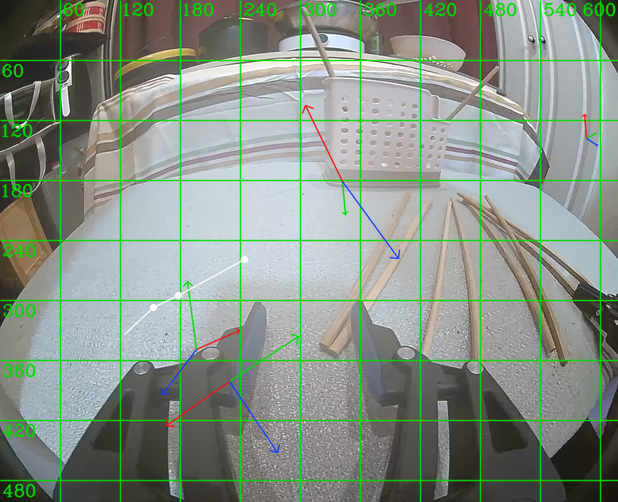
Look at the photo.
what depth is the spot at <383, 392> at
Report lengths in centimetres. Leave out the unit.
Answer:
5.9
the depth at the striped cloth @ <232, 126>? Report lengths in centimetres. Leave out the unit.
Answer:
44.4
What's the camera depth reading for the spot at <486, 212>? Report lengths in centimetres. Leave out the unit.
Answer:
23.4
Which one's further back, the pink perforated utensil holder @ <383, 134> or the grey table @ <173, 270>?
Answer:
pink perforated utensil holder
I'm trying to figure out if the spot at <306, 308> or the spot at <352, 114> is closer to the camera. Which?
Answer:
spot at <306, 308>
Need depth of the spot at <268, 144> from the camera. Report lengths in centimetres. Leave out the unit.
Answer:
47.1
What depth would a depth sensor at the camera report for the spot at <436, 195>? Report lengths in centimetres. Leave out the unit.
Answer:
28.9
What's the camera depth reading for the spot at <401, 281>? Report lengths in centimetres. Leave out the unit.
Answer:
15.9
